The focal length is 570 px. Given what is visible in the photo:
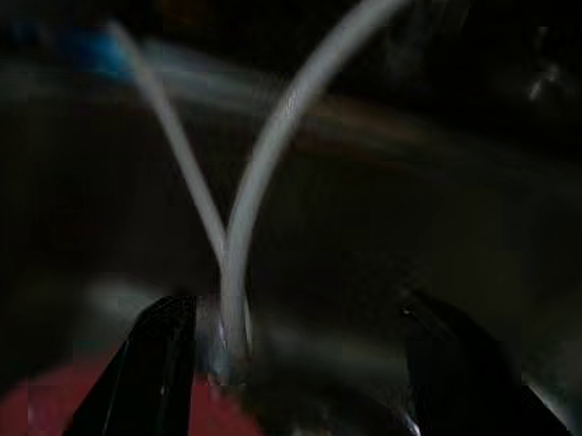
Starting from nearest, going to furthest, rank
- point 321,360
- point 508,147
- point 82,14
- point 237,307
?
point 237,307 → point 82,14 → point 508,147 → point 321,360

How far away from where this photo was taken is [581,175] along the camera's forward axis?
1.254 feet

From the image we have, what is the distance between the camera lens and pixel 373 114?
14.33 inches

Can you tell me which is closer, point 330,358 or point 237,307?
point 237,307

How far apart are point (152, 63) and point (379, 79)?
154mm

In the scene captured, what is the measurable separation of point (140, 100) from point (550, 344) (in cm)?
35.2

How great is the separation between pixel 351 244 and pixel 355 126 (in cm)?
8.8

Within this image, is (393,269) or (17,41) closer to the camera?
(17,41)

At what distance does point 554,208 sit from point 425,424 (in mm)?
321

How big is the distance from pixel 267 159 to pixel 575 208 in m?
0.229

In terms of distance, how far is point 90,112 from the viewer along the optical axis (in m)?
0.336

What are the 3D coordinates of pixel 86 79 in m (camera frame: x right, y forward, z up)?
(-0.123, 0.330, 0.084)

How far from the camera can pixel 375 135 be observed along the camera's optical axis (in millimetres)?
358

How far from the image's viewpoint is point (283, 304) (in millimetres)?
443

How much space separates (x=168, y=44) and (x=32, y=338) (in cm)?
23.2

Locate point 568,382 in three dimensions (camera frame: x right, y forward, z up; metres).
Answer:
(0.217, 0.451, -0.129)

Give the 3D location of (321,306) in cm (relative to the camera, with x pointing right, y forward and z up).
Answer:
(2.4, 44.2, -6.9)

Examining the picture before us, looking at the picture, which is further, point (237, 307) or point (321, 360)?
point (321, 360)

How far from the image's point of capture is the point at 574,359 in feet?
1.444

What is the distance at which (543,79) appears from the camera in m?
0.426

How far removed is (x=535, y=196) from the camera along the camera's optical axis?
1.226ft

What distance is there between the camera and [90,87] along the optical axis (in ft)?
1.077

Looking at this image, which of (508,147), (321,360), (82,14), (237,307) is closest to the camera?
(237,307)
